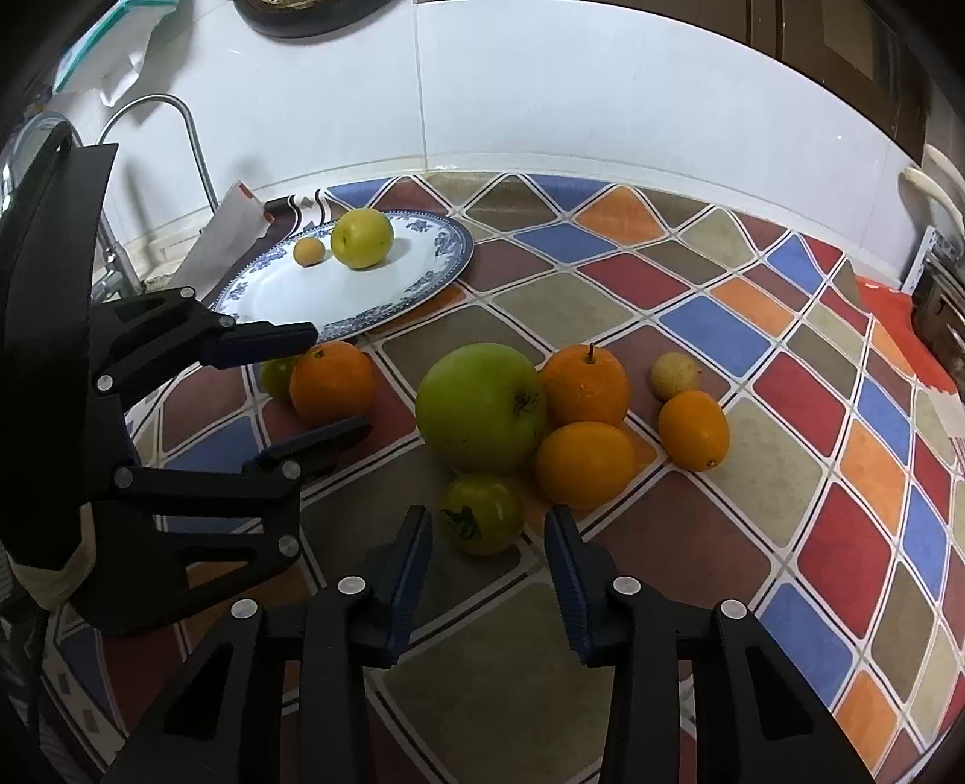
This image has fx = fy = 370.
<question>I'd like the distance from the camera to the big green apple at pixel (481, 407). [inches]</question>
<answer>4.8 inches.</answer>
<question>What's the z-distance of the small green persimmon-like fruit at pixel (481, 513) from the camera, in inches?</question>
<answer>Depth: 4.5 inches.</answer>
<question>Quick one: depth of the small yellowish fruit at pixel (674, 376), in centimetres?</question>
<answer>Looks like 15.9 centimetres.</answer>
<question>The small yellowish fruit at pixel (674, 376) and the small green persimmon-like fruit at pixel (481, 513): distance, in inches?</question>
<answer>My estimate is 4.4 inches.</answer>
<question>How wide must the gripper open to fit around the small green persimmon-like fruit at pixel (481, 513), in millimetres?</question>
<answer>Approximately 28 millimetres.</answer>
